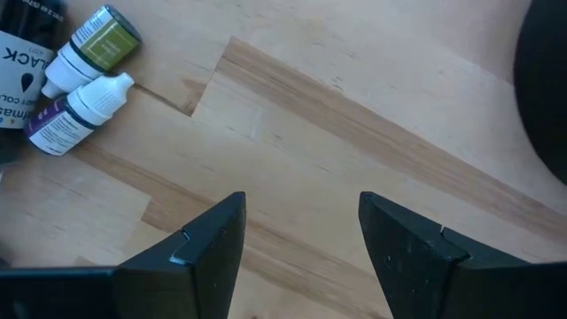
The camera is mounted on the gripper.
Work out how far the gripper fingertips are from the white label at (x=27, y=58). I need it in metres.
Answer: about 0.127 m
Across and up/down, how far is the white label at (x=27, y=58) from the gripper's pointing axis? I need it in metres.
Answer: left 0.113 m, up 0.053 m
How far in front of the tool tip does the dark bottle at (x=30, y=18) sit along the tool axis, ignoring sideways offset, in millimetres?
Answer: about 29 mm
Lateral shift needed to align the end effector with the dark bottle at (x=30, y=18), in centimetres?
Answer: left 10.9 cm
